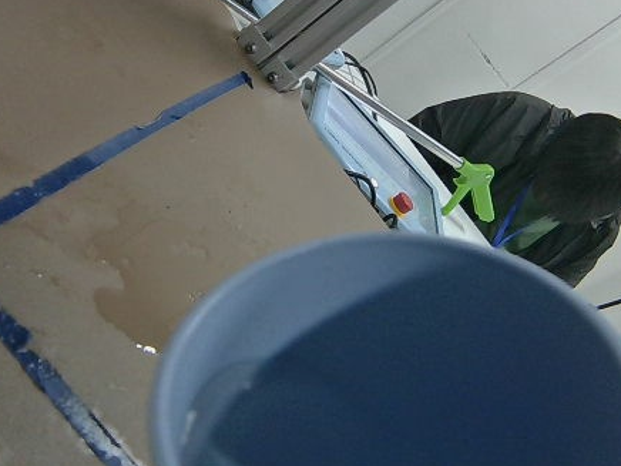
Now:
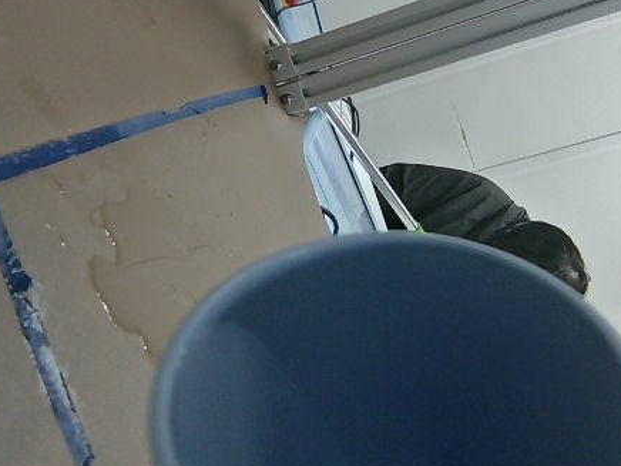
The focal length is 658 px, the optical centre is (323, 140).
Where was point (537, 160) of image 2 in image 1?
[569, 57]
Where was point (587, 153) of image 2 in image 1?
[617, 33]
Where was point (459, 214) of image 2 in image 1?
[504, 135]
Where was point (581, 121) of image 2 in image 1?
[600, 4]
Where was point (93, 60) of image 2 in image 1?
[40, 99]
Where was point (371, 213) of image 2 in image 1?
[413, 165]
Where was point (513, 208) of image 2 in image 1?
[555, 112]
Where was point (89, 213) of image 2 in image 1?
[79, 248]
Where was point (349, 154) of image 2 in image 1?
[371, 114]
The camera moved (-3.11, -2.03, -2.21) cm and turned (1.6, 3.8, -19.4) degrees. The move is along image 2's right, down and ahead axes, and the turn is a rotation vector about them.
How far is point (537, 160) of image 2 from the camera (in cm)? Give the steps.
Same point in image 1: (569, 57)
Lens distortion: small
Without the rotation = (569, 57) rotated by (-1.6, -3.8, 19.4) degrees = (531, 154)
Parallax in x = 531 - 537 = -6 px, too small to triangulate
Depth by eye ≈ 247.3 cm
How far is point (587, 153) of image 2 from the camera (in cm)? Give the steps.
Same point in image 1: (617, 33)
Lens distortion: small
Without the rotation = (617, 33) rotated by (-1.6, -3.8, 19.4) degrees = (581, 147)
Parallax in x = 581 - 587 = -6 px, too small to triangulate
Depth by eye ≈ 242.9 cm
